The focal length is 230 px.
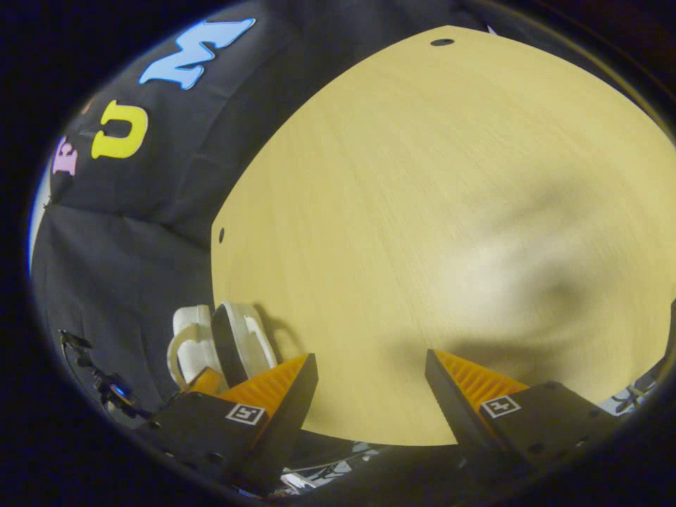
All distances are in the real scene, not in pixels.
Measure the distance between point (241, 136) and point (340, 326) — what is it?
0.705 m

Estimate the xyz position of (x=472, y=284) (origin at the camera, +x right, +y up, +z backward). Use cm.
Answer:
(11.7, -3.1, -17.2)

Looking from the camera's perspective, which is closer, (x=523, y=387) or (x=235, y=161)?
(x=523, y=387)

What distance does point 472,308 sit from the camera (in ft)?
0.550

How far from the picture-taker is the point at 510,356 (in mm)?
132

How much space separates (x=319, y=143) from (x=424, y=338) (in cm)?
37.9

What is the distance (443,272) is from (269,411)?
0.616 ft

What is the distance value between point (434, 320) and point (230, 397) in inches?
7.24

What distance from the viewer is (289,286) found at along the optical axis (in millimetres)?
353

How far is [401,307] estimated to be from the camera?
0.711ft

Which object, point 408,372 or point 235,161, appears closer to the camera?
point 408,372

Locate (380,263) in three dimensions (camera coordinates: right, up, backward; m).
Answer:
(0.047, -0.013, -0.244)

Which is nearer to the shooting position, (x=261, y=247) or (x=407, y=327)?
(x=407, y=327)

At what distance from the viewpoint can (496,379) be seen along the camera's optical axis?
0.272ft

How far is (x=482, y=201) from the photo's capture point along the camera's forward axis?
173 millimetres

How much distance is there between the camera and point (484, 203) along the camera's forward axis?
172 millimetres

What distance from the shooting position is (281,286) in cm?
36.9

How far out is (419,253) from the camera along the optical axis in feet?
0.701

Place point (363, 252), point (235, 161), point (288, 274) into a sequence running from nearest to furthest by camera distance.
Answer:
point (363, 252) < point (288, 274) < point (235, 161)

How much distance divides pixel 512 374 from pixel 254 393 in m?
0.204

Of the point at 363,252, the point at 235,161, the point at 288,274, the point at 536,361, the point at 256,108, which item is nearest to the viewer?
the point at 536,361

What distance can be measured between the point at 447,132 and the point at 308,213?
0.782ft

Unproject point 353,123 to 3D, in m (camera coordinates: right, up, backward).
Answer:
(0.018, 0.238, -0.308)
